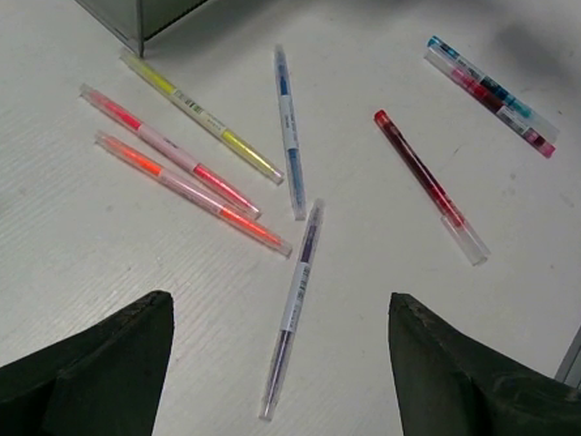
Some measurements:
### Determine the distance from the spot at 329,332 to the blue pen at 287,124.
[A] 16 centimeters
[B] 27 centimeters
A

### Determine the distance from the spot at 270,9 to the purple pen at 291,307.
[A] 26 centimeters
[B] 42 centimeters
A

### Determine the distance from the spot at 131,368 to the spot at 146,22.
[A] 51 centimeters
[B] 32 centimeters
B

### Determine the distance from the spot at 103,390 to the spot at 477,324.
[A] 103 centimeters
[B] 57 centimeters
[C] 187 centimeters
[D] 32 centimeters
D

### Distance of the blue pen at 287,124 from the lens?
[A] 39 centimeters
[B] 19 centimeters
A

